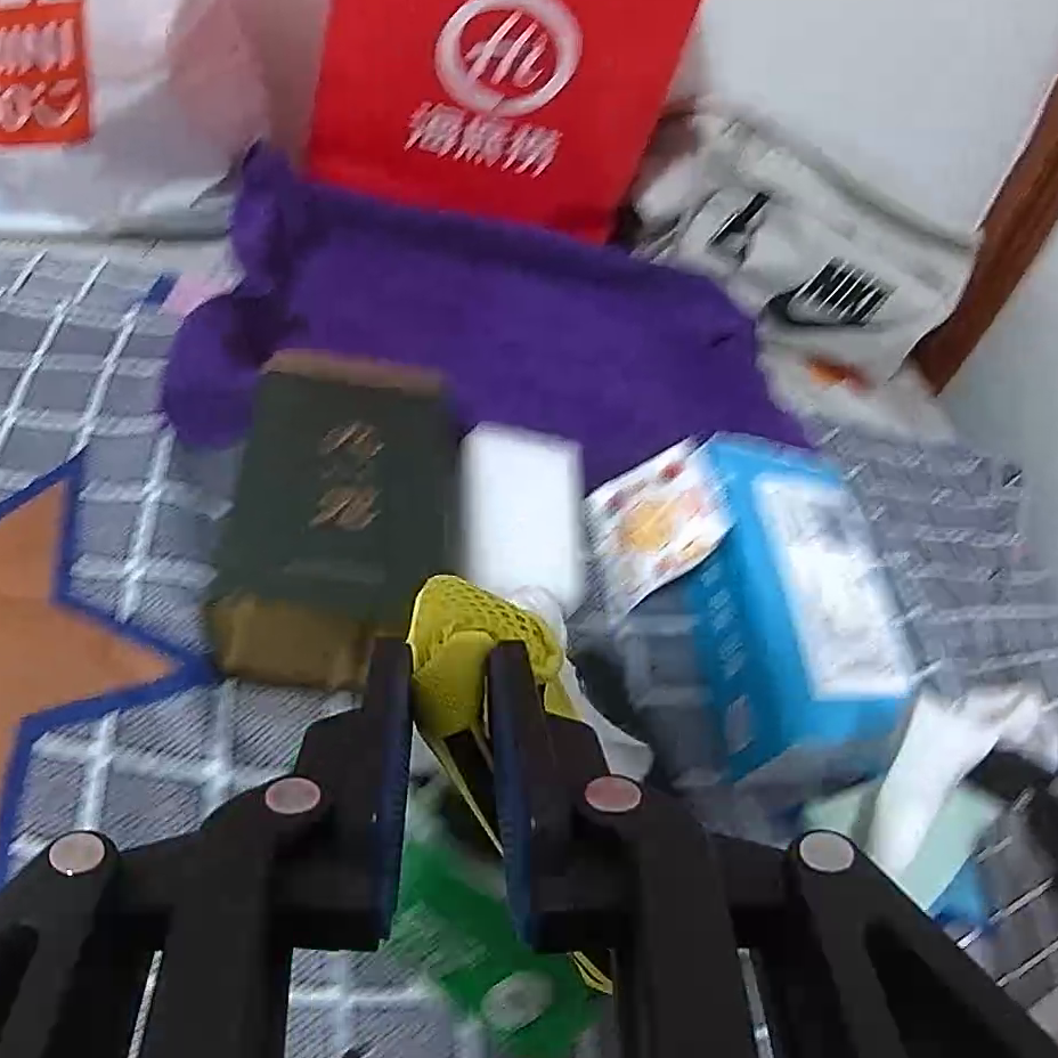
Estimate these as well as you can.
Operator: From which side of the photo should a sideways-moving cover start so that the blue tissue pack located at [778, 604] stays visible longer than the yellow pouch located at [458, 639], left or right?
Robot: Left.
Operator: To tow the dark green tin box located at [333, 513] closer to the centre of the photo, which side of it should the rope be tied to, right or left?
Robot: Right.
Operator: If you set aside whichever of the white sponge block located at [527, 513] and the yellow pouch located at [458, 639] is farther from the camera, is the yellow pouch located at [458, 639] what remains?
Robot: Yes.
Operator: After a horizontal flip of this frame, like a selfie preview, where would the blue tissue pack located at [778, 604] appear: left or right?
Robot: Left.
